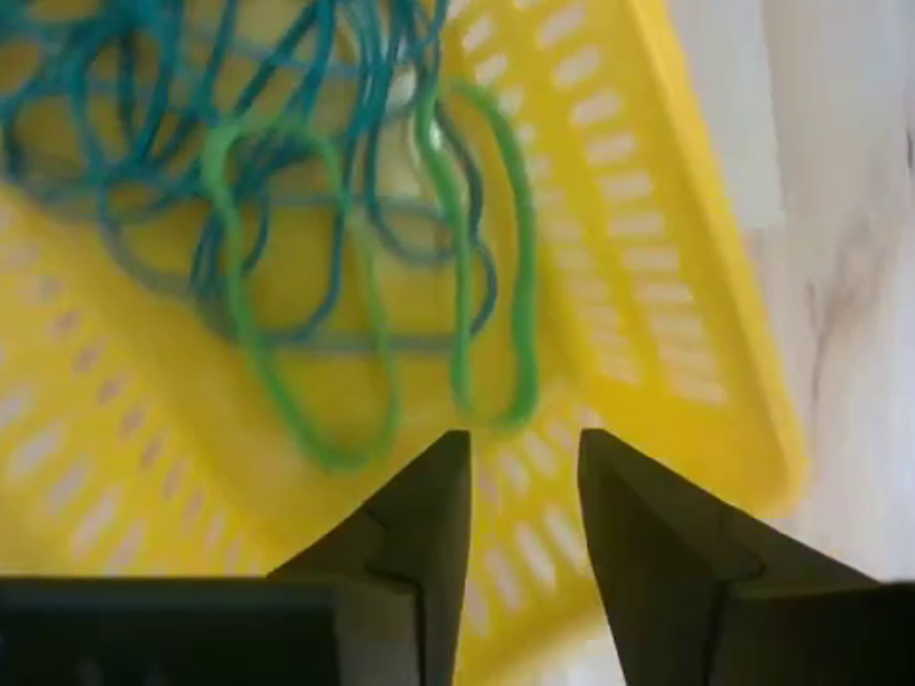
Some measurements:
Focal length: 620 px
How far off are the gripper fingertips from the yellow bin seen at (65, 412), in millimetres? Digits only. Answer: 98
